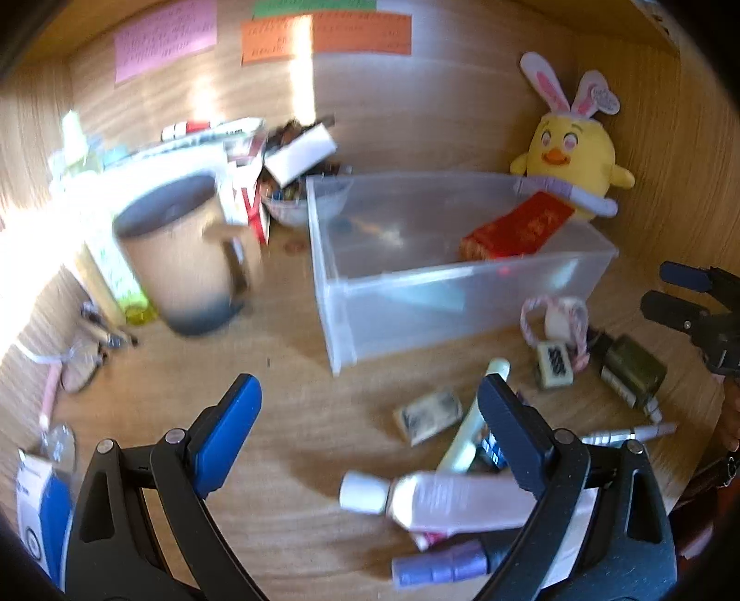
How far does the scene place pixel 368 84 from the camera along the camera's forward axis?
0.928ft

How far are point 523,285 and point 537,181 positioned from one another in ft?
0.770

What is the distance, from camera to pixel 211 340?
0.208 metres

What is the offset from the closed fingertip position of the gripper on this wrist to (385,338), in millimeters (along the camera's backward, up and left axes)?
(-52, 9, -10)

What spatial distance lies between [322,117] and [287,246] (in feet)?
0.566

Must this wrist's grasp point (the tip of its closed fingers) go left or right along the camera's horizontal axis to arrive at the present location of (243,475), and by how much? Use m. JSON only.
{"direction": "left", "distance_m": 0.075}

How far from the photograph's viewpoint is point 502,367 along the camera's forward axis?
0.173m

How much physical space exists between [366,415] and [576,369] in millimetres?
155

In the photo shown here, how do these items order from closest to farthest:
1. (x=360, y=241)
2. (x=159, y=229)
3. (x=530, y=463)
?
(x=530, y=463) → (x=159, y=229) → (x=360, y=241)

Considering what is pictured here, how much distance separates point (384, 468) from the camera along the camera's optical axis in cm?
14.2

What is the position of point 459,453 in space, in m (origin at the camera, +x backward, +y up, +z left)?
(-0.134, -0.084, -0.049)

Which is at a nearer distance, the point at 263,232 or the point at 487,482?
the point at 487,482

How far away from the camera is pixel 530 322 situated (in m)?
0.217

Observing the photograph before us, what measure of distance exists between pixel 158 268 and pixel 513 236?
298 mm

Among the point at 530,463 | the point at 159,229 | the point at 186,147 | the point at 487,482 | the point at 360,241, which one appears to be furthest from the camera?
the point at 360,241

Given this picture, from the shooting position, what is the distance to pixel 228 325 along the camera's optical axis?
22.0cm

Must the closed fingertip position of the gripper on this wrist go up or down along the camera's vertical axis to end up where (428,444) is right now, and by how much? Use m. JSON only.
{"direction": "down", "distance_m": 0.052}

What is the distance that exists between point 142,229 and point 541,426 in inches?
8.68

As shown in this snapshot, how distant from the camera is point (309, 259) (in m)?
0.285

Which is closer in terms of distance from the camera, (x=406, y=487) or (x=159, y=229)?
(x=406, y=487)

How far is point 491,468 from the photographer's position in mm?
134

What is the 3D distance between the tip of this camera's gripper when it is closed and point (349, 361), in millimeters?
63

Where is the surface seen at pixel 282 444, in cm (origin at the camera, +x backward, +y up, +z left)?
(-15.1, -8.9, 5.3)

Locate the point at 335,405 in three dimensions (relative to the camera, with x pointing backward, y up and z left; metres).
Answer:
(-0.172, -0.068, 0.022)

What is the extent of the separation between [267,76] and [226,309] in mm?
275

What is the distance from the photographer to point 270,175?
27.5 centimetres

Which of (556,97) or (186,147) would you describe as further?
(556,97)
